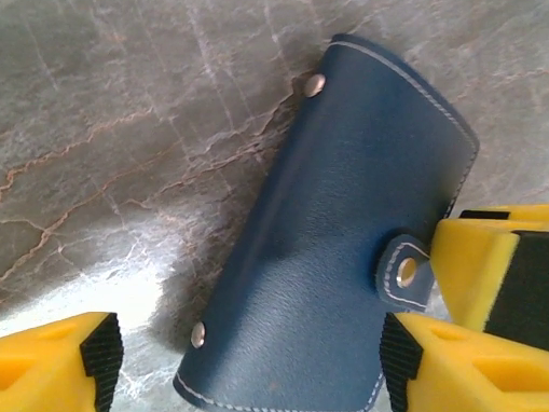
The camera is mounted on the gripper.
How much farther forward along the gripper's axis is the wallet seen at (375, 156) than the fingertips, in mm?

Approximately 43mm.

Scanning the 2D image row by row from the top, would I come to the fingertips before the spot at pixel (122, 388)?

Yes.

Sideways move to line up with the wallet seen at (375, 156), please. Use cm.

From here, 3.5cm to the right.

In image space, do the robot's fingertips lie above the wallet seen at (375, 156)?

No.

